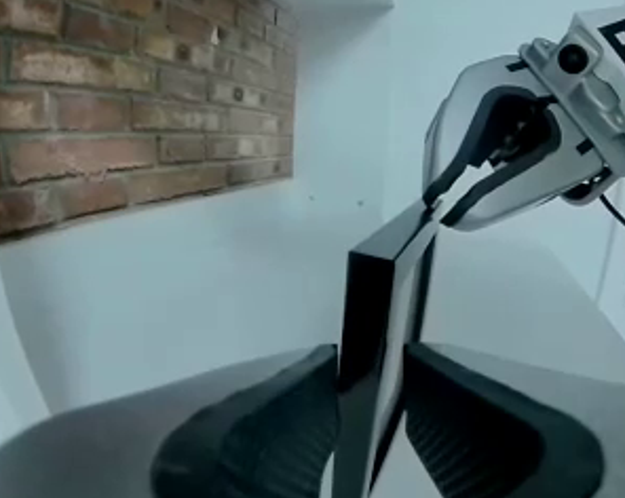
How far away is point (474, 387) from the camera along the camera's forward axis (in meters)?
0.076

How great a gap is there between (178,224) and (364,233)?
0.344 metres

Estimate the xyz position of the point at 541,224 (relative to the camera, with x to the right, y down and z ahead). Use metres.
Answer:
(0.671, -0.051, 0.790)

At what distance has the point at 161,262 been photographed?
1.486 feet

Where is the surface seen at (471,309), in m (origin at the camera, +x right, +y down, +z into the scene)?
(0.178, 0.074, 0.335)

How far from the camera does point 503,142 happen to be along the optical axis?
0.181 metres

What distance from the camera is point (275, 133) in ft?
2.810

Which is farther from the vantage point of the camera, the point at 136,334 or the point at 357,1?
the point at 357,1

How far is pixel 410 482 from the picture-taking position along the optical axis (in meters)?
0.168

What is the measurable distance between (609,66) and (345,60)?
66.1cm

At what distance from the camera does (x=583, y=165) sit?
0.133 metres

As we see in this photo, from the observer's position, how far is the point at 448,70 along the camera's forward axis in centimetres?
68.7

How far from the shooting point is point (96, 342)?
11.10 inches

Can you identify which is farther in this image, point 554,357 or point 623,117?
point 554,357

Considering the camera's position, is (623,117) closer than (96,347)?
Yes

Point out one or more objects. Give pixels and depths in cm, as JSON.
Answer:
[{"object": "brick wall", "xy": [117, 58], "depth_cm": 39.9}]

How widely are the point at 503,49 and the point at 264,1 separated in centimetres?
65.7

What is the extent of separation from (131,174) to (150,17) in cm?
25.8
